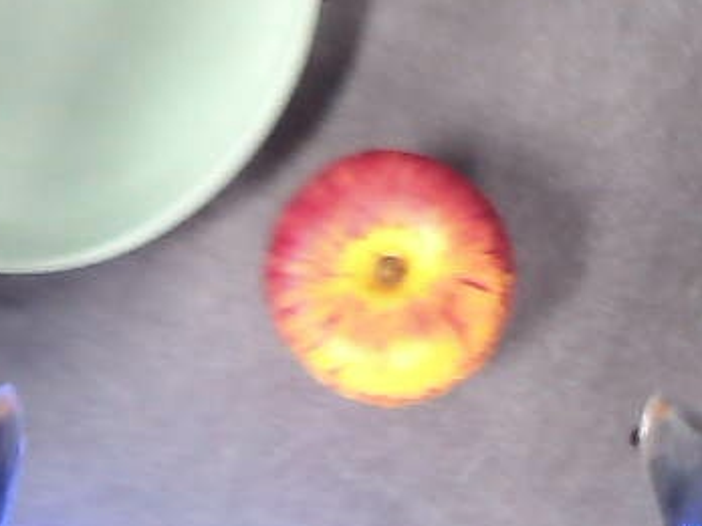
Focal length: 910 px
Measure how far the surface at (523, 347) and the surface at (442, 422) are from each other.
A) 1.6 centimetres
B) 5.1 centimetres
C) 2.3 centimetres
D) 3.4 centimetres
D
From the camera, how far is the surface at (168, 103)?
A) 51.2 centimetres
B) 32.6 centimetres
B
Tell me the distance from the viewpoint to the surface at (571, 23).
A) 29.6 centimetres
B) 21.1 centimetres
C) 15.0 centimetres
A
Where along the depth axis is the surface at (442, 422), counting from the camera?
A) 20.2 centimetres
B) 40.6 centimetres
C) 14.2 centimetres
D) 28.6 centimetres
D
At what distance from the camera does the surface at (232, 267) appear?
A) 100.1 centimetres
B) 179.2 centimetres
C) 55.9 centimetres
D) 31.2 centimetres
D
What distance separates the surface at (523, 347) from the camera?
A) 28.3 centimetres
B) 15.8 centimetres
A
